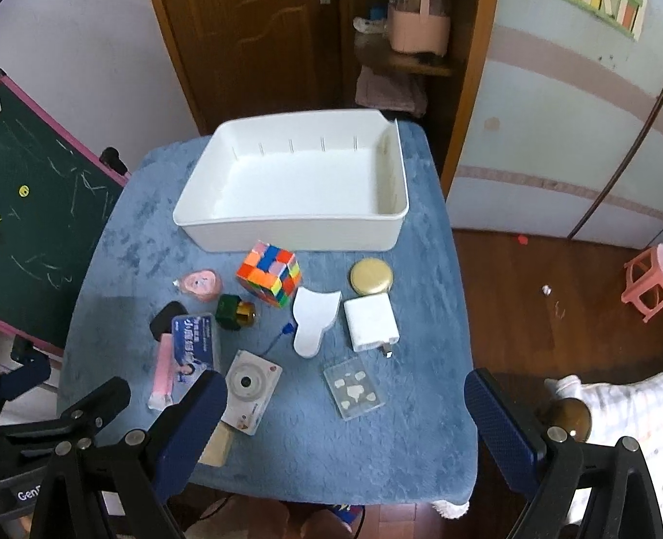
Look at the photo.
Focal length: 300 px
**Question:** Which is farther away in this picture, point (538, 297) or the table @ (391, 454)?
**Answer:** point (538, 297)

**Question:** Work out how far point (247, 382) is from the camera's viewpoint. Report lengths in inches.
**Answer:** 12.2

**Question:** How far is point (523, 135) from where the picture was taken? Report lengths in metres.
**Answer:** 0.733

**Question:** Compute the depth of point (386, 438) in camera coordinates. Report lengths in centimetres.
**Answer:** 28.1

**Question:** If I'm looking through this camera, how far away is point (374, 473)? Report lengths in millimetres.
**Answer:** 262

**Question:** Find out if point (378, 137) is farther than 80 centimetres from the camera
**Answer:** No.

